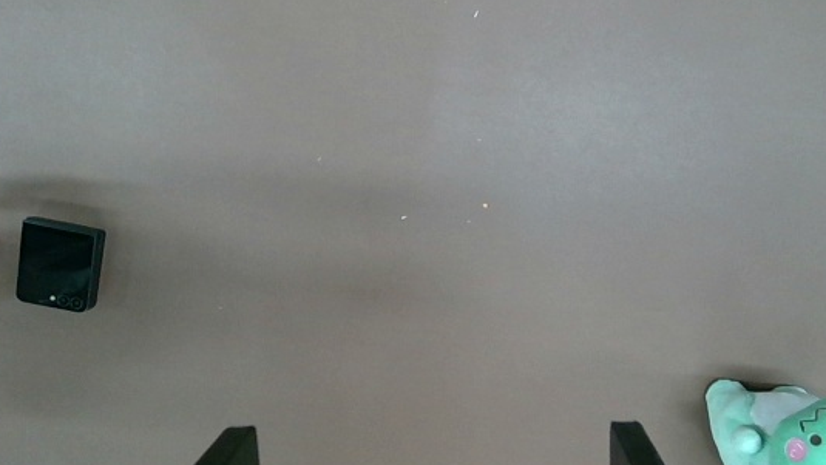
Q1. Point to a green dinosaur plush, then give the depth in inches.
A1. column 819, row 454, 17.7 in

